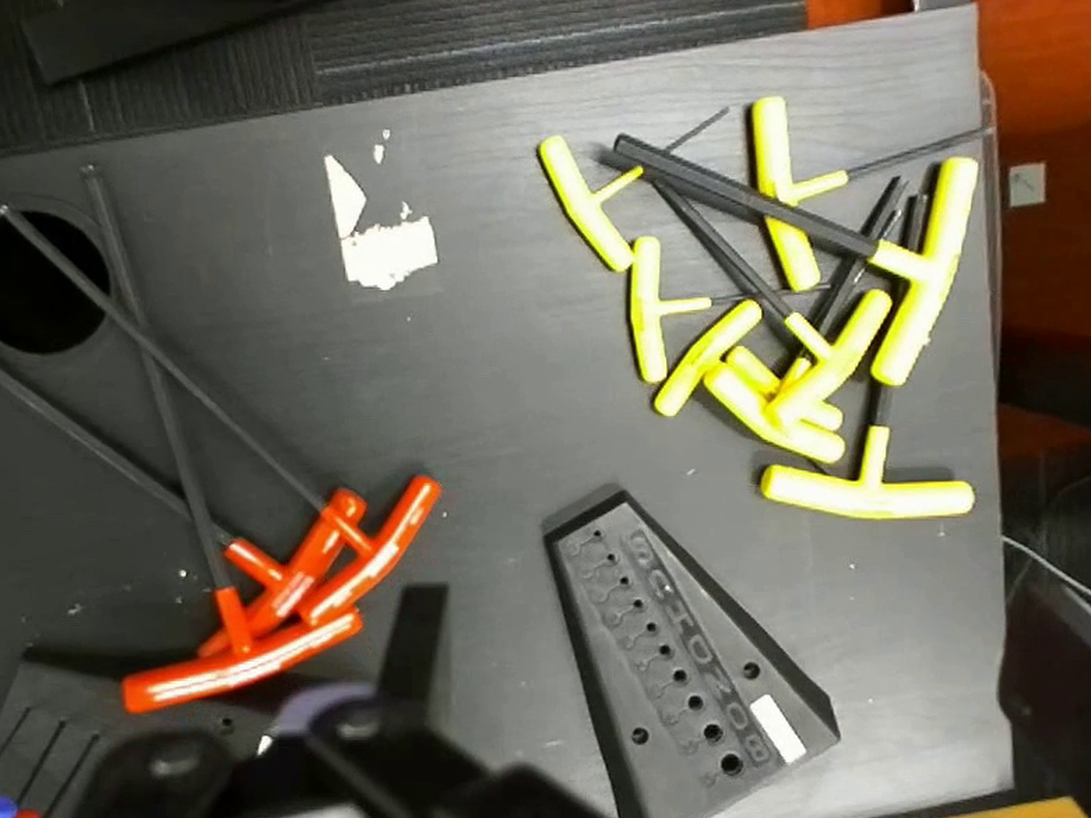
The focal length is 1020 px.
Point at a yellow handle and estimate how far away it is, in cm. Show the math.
Pixel: (583, 204)
Edges: (566, 213), (630, 182)
Apparent span = √((630 − 566)² + (213 − 182)²) = 71 px
Actual span ≈ 4.0 cm
Distance = focal length × actual span ÷ apparent span = 1020 × 4.0 ÷ 71 = 57.5 cm
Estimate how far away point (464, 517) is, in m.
0.601
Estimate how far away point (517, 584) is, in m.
0.616
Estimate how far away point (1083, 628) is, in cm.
13.9
